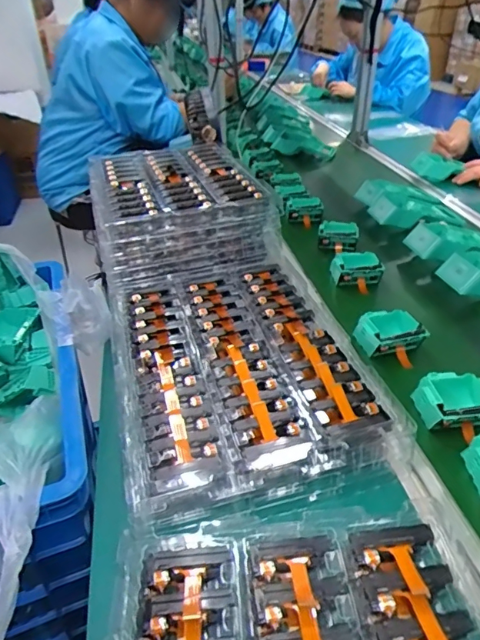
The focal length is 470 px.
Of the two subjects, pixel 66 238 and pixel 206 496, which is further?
pixel 66 238

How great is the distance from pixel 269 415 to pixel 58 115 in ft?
4.258

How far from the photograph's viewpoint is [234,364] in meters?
0.532

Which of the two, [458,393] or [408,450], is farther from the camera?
[458,393]

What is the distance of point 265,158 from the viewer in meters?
1.279

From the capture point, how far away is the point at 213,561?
376 mm

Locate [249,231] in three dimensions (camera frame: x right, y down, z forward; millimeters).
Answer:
(15, -135, 721)

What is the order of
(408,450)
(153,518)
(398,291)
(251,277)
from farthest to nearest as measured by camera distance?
(398,291) > (251,277) > (408,450) > (153,518)

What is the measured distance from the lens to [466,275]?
73.5 cm

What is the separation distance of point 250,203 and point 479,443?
451 mm

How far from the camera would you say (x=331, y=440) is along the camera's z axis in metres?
0.447

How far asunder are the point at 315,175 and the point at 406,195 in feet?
1.796

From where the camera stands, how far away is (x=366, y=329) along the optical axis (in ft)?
2.070

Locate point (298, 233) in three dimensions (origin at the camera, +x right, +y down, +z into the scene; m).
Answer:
(0.125, -0.184, 1.000)

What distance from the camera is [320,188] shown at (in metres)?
1.608

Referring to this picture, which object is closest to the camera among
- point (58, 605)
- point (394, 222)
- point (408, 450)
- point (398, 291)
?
point (408, 450)

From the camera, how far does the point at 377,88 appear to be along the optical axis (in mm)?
1958

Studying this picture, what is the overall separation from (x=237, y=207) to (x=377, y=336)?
28.5 cm

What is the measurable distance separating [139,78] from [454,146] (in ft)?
2.887

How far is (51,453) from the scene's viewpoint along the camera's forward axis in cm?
45.5

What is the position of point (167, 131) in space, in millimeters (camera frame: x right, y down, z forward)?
(-223, -578, 1444)

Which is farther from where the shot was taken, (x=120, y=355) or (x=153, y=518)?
(x=120, y=355)

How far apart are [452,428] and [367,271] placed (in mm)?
323
